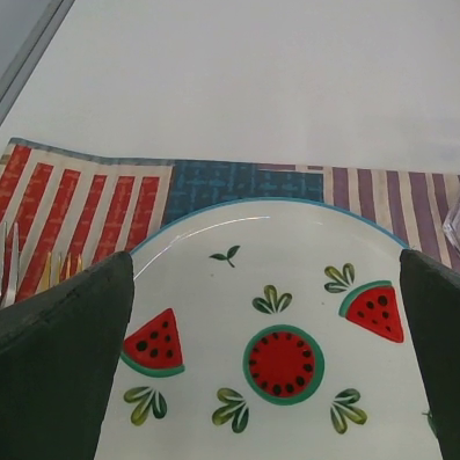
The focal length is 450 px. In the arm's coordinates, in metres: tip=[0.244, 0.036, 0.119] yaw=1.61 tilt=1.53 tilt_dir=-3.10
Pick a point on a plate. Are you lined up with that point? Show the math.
Plate: at (267, 369)
Spot straight below the gripper: (263, 367)
Gap right in the image ≈ 0.002 m
Gap up in the image ≈ -0.001 m
Image right, in the arm's axes = (cos(yaw), sin(yaw)) = (cos(1.61), sin(1.61)) = (-0.039, 0.999)
Image up, in the arm's axes = (-sin(yaw), cos(yaw)) = (-0.999, -0.039)
Move = gap right × image right + gap up × image up = 0.002 × (-0.039, 0.999) + (-0.001) × (-0.999, -0.039) = (0.001, 0.002) m
New position = tip + move = (0.244, 0.036) + (0.001, 0.002) = (0.245, 0.038) m
Length of the move = √(0.001² + 0.002²) = 0.002 m
Lined up (within 0.02 m)? 0.002 < 0.02, so yes
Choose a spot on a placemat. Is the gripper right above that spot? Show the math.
Placemat: at (77, 203)
Spot straight below the gripper: (263, 367)
Gap right in the image ≈ -0.126 m
Gap up in the image ≈ 0.109 m
Image right, in the arm's axes = (cos(yaw), sin(yaw)) = (cos(1.61), sin(1.61)) = (-0.039, 0.999)
Image up, in the arm's axes = (-sin(yaw), cos(yaw)) = (-0.999, -0.039)
Move = gap right × image right + gap up × image up = -0.126 × (-0.039, 0.999) + 0.109 × (-0.999, -0.039) = (-0.104, -0.130) m
New position = tip + move = (0.244, 0.036) + (-0.104, -0.130) = (0.140, -0.094) m
Length of the move = √((-0.104)² + (-0.130)²) = 0.166 m
Lined up (within 0.02 m)? 0.166 ≥ 0.02, so no
